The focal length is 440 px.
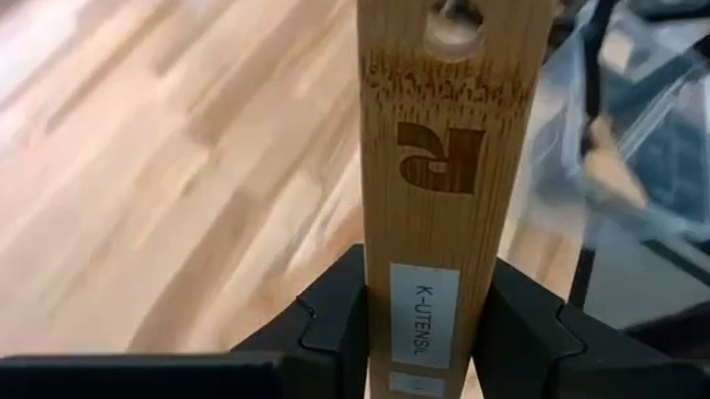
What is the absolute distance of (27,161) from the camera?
419mm

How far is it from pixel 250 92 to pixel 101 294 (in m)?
0.26

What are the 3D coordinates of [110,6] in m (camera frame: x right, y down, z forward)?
(-0.274, -0.218, 0.493)

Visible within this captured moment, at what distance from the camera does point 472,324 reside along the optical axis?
0.08 m

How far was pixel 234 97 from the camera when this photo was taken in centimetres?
49.8

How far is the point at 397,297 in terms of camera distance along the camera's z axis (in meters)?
0.08

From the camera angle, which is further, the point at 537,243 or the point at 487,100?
the point at 537,243

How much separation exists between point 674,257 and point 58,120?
2.580 ft

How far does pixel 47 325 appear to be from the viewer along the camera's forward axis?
381mm

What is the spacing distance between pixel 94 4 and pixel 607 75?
69.4 centimetres

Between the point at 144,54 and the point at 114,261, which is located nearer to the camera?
the point at 114,261

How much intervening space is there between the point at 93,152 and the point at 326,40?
0.30 metres

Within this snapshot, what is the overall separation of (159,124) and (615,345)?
1.584ft

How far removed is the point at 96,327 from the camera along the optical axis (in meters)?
0.39

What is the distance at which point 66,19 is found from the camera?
47.4 cm

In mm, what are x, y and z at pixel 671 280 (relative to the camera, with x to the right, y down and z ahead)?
(443, 113, 586)

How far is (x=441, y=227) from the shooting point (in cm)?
7.1

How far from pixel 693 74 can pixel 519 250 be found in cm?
31.8

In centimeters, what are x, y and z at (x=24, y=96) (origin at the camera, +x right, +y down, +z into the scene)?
(-32.5, -10.2, 43.7)

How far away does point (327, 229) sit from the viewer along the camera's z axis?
18.78 inches

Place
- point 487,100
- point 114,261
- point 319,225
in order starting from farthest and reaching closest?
point 319,225, point 114,261, point 487,100

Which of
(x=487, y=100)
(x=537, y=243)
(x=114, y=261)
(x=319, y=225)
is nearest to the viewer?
(x=487, y=100)
